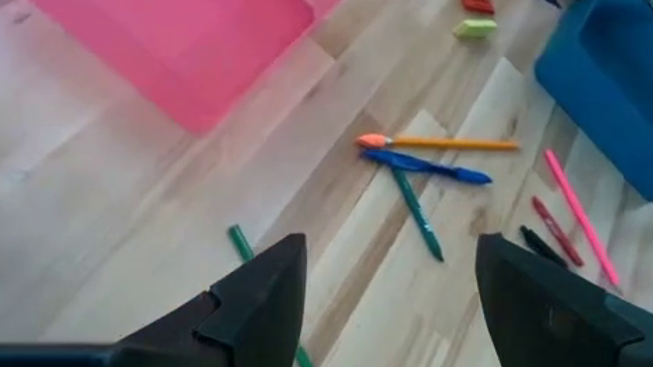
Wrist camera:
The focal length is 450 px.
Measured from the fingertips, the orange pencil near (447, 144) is thirty-three centimetres away.
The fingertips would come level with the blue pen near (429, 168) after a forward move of twenty-nine centimetres.
